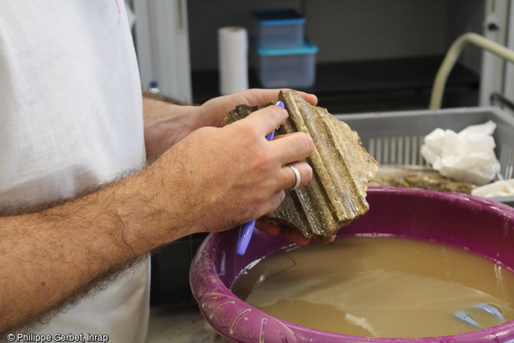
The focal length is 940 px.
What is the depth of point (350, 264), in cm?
166.1
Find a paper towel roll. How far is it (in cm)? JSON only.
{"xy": [232, 59], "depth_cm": 280.3}
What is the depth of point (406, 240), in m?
1.705
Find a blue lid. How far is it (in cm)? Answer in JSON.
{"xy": [292, 51], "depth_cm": 296.3}
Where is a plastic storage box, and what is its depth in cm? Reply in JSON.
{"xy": [287, 66], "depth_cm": 302.6}
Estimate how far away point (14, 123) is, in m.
1.443
